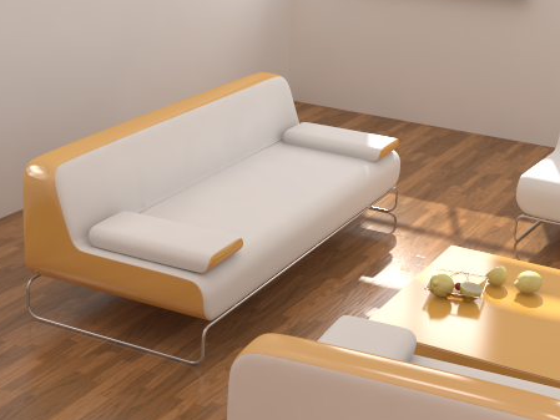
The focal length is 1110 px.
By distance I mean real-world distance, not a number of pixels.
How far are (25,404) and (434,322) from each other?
60.4 inches

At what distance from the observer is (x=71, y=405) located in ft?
12.4

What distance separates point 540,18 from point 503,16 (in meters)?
0.24

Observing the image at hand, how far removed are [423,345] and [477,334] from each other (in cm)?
23

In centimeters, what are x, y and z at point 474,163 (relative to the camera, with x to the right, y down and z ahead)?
(118, -28, 668)

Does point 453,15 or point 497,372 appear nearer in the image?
point 497,372

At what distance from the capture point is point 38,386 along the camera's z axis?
3895 millimetres

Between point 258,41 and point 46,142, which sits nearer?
point 46,142

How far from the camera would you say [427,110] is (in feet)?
24.4

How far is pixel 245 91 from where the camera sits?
5431mm

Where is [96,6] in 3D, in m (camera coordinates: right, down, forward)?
(-0.96, -1.06, 5.77)

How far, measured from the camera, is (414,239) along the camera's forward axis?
5431 millimetres

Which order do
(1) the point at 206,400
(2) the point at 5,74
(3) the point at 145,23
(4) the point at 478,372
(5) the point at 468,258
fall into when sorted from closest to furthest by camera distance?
(4) the point at 478,372, (1) the point at 206,400, (5) the point at 468,258, (2) the point at 5,74, (3) the point at 145,23

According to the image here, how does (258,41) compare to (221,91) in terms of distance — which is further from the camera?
(258,41)

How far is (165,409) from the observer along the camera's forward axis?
12.4 ft

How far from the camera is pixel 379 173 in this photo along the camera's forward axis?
5420mm

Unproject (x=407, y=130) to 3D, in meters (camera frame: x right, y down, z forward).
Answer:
(0.84, -0.53, 7.32)

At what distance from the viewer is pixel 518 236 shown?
18.2 feet

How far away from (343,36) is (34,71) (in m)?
2.76

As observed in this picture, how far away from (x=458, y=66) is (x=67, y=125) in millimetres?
2772

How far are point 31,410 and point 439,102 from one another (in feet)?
14.3

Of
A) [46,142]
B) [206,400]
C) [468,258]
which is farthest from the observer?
[46,142]

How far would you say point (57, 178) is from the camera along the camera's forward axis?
4161 mm
